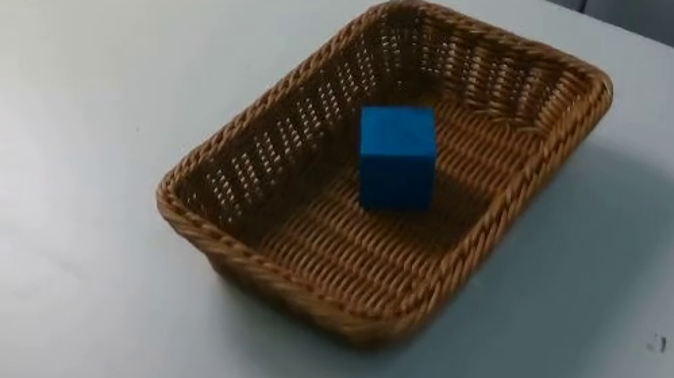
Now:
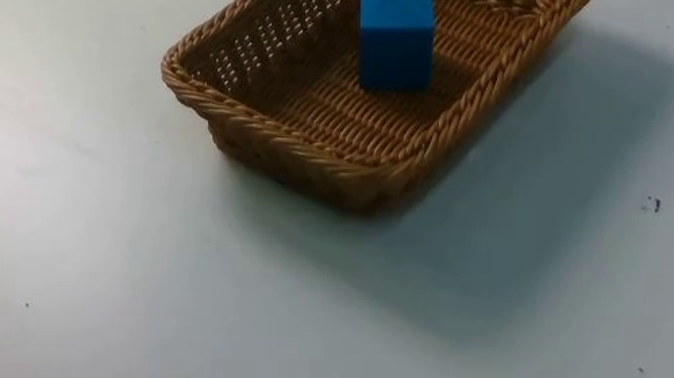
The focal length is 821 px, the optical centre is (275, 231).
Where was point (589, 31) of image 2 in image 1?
[592, 144]
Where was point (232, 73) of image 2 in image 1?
[229, 192]
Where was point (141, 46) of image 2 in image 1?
[136, 150]
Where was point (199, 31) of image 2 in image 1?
[196, 154]
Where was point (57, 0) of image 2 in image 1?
[51, 95]
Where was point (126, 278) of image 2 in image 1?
out of view
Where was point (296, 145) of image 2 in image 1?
[295, 292]
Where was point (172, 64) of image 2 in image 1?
[168, 193]
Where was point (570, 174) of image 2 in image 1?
[575, 309]
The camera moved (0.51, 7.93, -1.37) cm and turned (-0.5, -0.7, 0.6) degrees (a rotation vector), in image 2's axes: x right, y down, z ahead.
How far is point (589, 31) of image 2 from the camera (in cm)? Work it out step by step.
In image 1: (592, 144)
Lens distortion: small
Without the rotation = (592, 144) rotated by (0.5, 0.7, -0.6) degrees = (603, 133)
Parallax in y = 133 - 31 = 102 px
Pixels from centre = 133 - 231 = -98 px
Depth = (focal length · move down - pixels from centre · move ahead) / parallax = (821 · 7.93 - (-98) · (-1.37)) / 102 = (6510.53 - 134.26) / 102 = 6376.27 / 102 = 62.5 cm
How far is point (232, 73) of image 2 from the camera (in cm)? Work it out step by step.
In image 1: (229, 192)
Lens distortion: small
Without the rotation = (229, 192) rotated by (0.5, 0.7, -0.6) degrees = (239, 185)
Parallax in y = 185 - 73 = 112 px
Pixels from centre = 185 - 231 = -46 px
Depth = (focal length · move down - pixels from centre · move ahead) / parallax = (821 · 7.93 - (-46) · (-1.37)) / 112 = (6510.53 - 63.02) / 112 = 6447.51 / 112 = 57.6 cm
